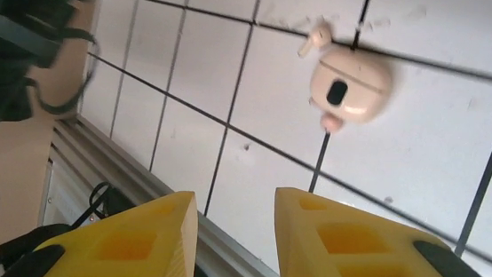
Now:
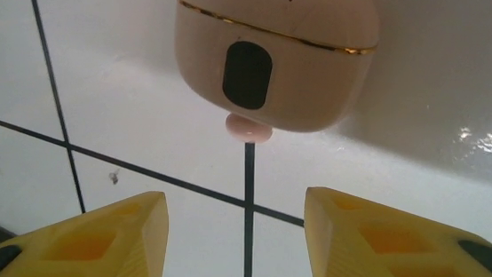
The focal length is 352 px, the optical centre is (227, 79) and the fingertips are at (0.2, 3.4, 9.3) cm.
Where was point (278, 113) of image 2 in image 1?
[345, 110]
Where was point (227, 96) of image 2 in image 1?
[327, 100]
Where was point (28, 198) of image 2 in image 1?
[183, 156]
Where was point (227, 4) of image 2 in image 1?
[337, 65]
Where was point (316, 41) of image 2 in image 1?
[366, 83]
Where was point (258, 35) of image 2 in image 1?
[346, 77]
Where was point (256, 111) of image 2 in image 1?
[337, 109]
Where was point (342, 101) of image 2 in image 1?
[370, 111]
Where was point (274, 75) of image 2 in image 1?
[348, 94]
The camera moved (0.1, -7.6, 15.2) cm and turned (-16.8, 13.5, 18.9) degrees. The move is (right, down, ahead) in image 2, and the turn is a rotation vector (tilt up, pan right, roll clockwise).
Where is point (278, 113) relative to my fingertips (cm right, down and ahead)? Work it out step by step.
Same point in image 1: (345, 110)
Lens distortion: small
Without the rotation = (345, 110) rotated by (16.8, -13.5, -18.9) degrees = (248, -18)
Disparity in y = -18 - 113 = -131 px
Pixels from centre = -18 - 79 = -97 px
Depth = (focal length × move down - pixels from centre × move ahead) / disparity = (352 × (-7.6) - (-97) × 15.2) / (-131) = (-2675.2 - (-1474.4)) / (-131) = -1200.8 / (-131) = 9.2 cm
Right of the camera = (x - centre x) × depth / focal length = (278 - 227) × 9.2 / 352 = 1.3 cm
Down from the camera = (y - centre y) × depth / focal length = (113 - 79) × 9.2 / 352 = 0.9 cm
From the fingertips = (right, down, depth) - fingertips = (1.3, 0.9, 9.2) - (0.2, 3.4, 9.3) = (1.1, -2.5, -0.1) cm
Would the fingertips close on that exact spot? no
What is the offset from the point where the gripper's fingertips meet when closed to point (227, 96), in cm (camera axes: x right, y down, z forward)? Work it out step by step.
Same point in image 1: (327, 100)
Lens distortion: small
Without the rotation = (327, 100) rotated by (16.8, -13.5, -18.9) degrees = (229, -23)
Disparity in y = -23 - 96 = -119 px
Pixels from centre = -23 - 79 = -102 px
Depth = (focal length × move down - pixels from centre × move ahead) / disparity = (352 × (-7.6) - (-102) × 15.2) / (-119) = (-2675.2 - (-1550.4)) / (-119) = -1124.8 / (-119) = 9.5 cm
Right of the camera = (x - centre x) × depth / focal length = (227 - 227) × 9.5 / 352 = 0.0 cm
Down from the camera = (y - centre y) × depth / focal length = (96 - 79) × 9.5 / 352 = 0.5 cm
From the fingertips = (right, down, depth) - fingertips = (0.0, 0.5, 9.5) - (0.2, 3.4, 9.3) = (-0.2, -2.9, 0.2) cm
Would the fingertips close on that exact spot? no
